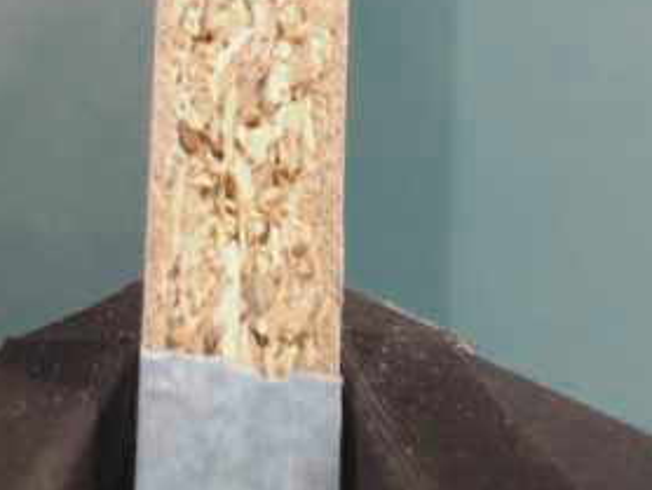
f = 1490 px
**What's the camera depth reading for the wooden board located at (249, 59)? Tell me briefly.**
It's roughly 12.0cm from the lens.

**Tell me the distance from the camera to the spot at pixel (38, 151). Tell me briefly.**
The spot at pixel (38, 151) sits about 20.1cm away.

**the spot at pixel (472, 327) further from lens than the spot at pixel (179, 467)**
yep

